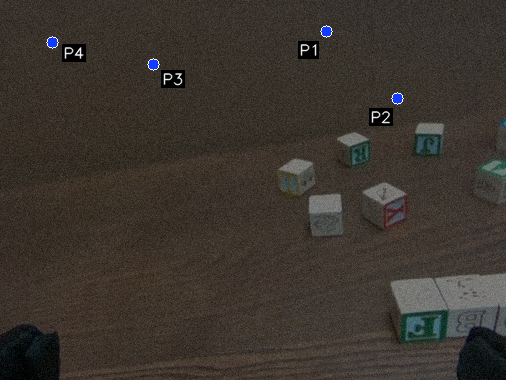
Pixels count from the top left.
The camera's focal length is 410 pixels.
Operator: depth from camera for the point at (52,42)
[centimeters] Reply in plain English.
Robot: 56.4 cm or so.
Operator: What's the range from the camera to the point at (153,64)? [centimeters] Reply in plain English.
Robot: Close to 57.5 cm.
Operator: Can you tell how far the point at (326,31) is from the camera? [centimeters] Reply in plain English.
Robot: It's 55.3 cm away.
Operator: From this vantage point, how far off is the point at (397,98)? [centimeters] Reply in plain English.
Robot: The camera is 59.6 cm from the point at (397,98).
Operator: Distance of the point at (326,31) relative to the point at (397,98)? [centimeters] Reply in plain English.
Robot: 14.3 cm
